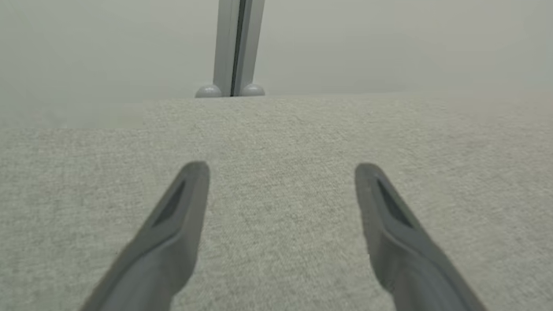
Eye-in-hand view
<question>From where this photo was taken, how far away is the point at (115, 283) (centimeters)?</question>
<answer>Looks like 6.9 cm.</answer>
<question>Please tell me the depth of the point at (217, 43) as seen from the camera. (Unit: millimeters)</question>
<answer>About 555 mm from the camera.</answer>
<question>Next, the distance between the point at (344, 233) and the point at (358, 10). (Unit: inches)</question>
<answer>That's roughly 20.4 in.</answer>
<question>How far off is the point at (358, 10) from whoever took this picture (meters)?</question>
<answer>Roughly 0.601 m from the viewpoint.</answer>
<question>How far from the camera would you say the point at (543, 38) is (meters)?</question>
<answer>Maybe 0.778 m.</answer>
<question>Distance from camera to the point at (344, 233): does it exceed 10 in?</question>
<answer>no</answer>
